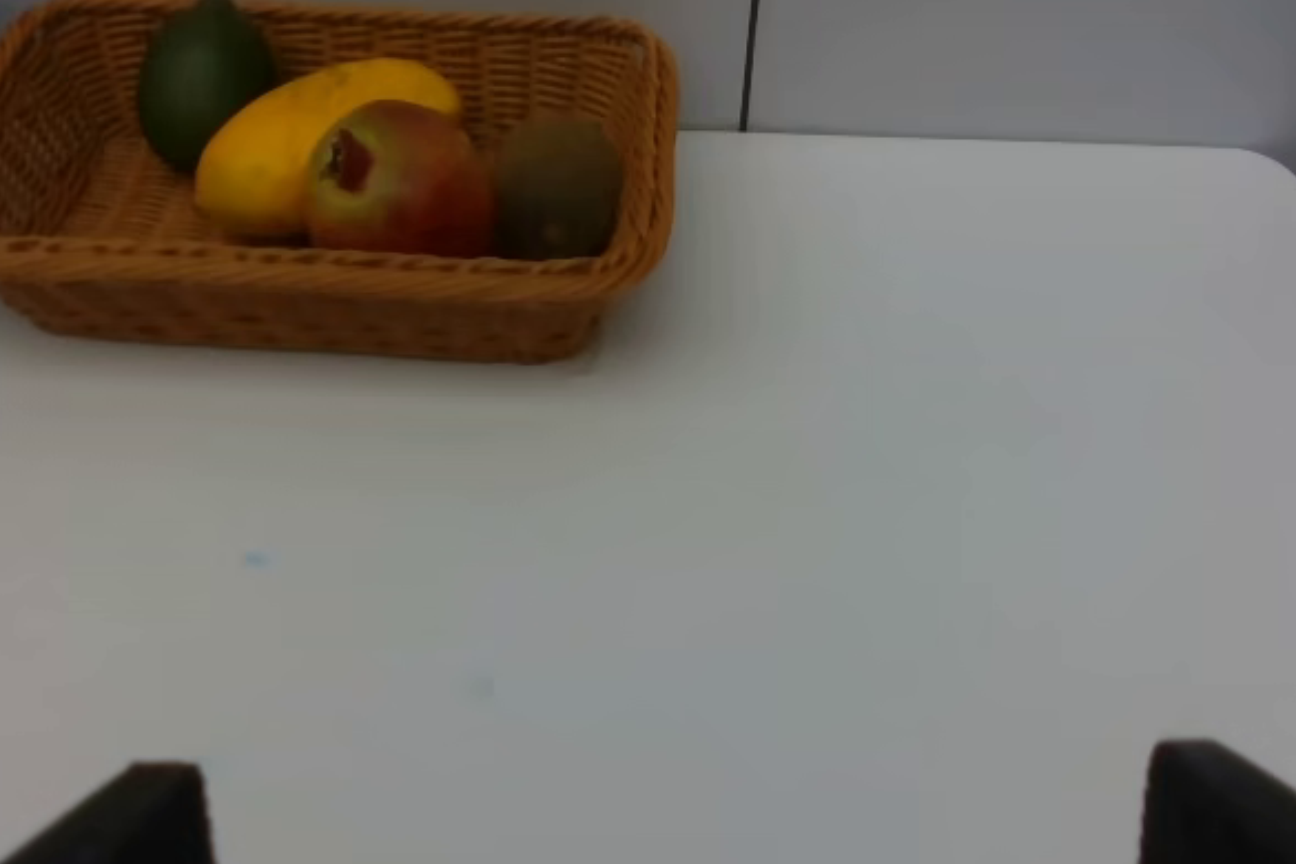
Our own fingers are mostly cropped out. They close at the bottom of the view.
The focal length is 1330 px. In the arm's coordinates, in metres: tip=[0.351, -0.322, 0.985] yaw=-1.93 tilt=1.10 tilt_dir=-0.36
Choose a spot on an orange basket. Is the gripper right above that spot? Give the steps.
Orange basket: at (306, 306)
Spot straight below the gripper: below the picture
Offset right in the picture ≈ -0.131 m
Offset up in the picture ≈ 0.337 m
Picture right, in the arm's axes = (cos(yaw), sin(yaw)) = (cos(-1.93), sin(-1.93)) = (-0.352, -0.936)
Picture up, in the arm's axes = (-sin(yaw), cos(yaw)) = (0.936, -0.352)
Move = offset right × picture right + offset up × picture up = -0.131 × (-0.352, -0.936) + 0.337 × (0.936, -0.352) = (0.362, 0.004) m
Target = tip + move = (0.351, -0.322) + (0.362, 0.004) = (0.713, -0.318) m
Length of the move = √(0.362² + 0.004²) = 0.362 m
Lined up (within 0.02 m)? 0.362 ≥ 0.02, so no
